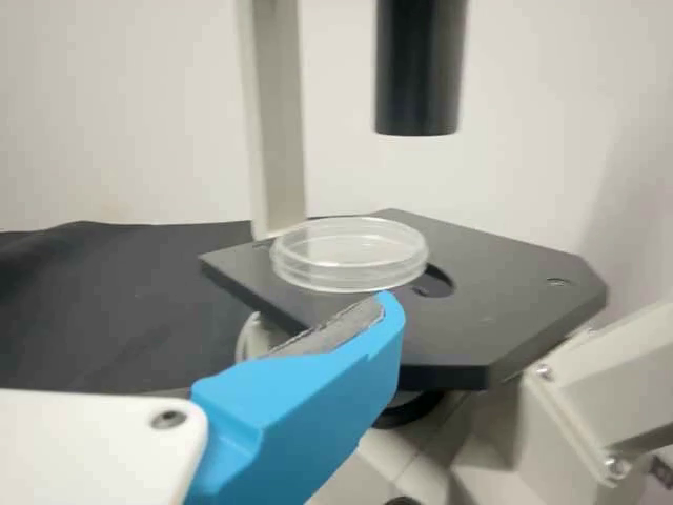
Compute the depth of pixel 213,199 in camera coordinates. Round it. -> Somewhere near 104 cm.
I need to know which is nearer the camera, pixel 206,65 or the petri dish located at 349,250. -> The petri dish located at 349,250, by the look of it.
If you measured straight from the petri dish located at 349,250 to pixel 9,172 with a ruler, what would you get? Round it. -> About 99 cm, straight-line.
Tell me the distance between pixel 213,199 and pixel 133,83. Round it. -> Somewhere around 28 cm.
Can you see whether pixel 483,486 or pixel 133,83 is farther from the camera? -> Pixel 133,83, I'd say.
What's the z-distance of pixel 551,345 from the camera? Round it. -> It's about 20 cm away.
What's the camera's distance to pixel 9,172? Round it. -> Looks like 97 cm.
If I drew a straight line from pixel 393,259 to pixel 483,486, how long would it be? Round it. -> ~11 cm
